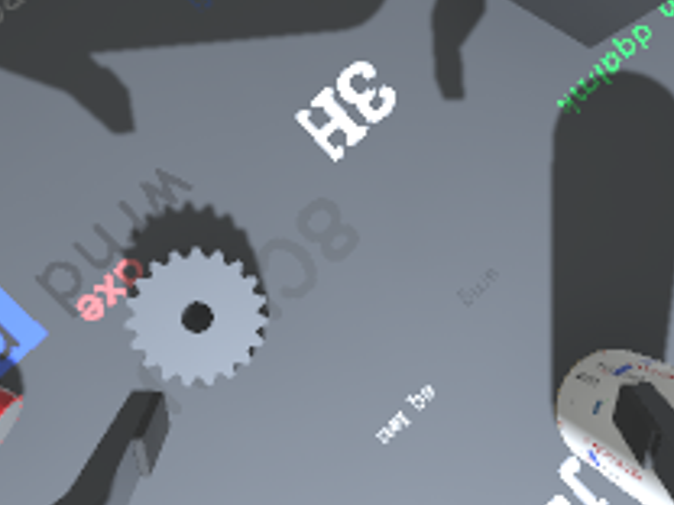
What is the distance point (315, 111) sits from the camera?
0.785 ft

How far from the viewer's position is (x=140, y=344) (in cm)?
21.3

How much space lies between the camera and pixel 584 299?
253mm

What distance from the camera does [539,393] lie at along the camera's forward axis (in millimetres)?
252

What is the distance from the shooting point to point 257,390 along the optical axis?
24.0cm

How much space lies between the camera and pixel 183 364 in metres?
0.214
